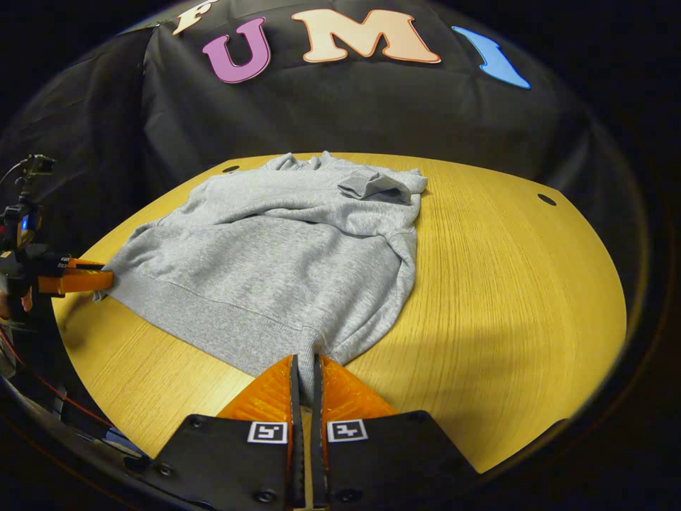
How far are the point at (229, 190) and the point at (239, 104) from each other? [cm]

54.8 centimeters.

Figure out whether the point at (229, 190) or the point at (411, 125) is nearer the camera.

The point at (229, 190).

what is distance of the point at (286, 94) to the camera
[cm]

53.1 centimeters.

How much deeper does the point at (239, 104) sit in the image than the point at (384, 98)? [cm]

8.6 centimeters.

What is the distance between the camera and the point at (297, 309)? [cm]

18.0 centimeters.

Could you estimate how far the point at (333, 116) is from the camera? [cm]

57.2 centimeters.

